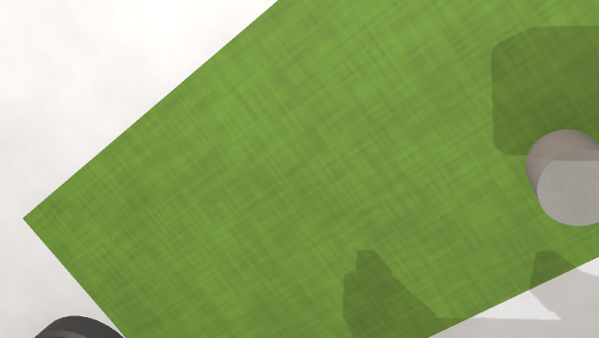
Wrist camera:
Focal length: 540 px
<question>What is the depth value of the cylinder at 574,178?</question>
<answer>About 246 millimeters</answer>
<question>What's the distance to the surface at 128,245 from the camera position?</question>
<answer>About 368 millimeters</answer>
<question>Tell me the distance between the camera and the surface at 517,333.</question>
<answer>About 321 millimeters</answer>
<question>What's nearer the camera in this picture, the surface at 124,9 or the surface at 573,88?</question>
<answer>The surface at 573,88</answer>
